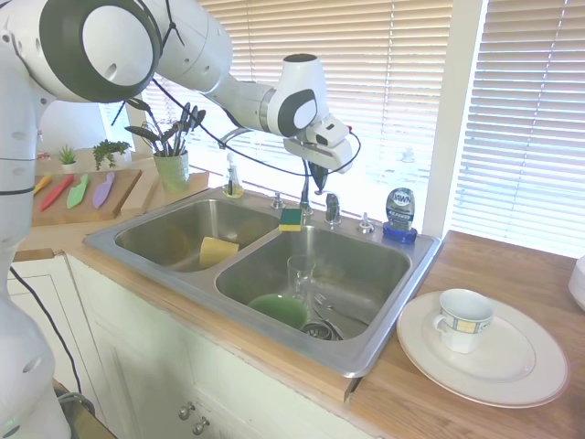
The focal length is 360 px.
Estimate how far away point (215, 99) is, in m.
0.67
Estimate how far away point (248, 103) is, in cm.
70.3
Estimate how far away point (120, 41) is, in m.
0.33
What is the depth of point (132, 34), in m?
0.33
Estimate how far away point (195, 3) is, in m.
0.45
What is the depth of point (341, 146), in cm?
77.5
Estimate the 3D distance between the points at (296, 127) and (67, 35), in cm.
43.1
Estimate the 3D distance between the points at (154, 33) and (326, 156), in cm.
49.9
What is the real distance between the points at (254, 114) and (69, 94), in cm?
37.4
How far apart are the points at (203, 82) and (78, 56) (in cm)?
21.2
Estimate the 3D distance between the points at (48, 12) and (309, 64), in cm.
46.1
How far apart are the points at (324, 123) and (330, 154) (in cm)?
6.9
